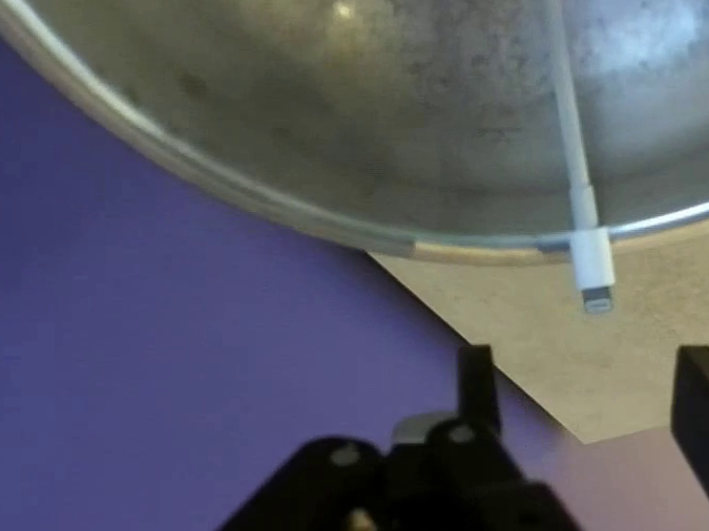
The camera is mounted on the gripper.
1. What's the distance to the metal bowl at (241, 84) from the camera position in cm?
roughly 17.0cm
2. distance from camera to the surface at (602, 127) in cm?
roughly 17.1cm
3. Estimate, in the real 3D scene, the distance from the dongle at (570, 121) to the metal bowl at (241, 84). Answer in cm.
roughly 7.1cm
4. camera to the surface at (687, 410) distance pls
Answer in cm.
roughly 15.2cm
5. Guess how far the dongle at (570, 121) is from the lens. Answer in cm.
roughly 16.5cm
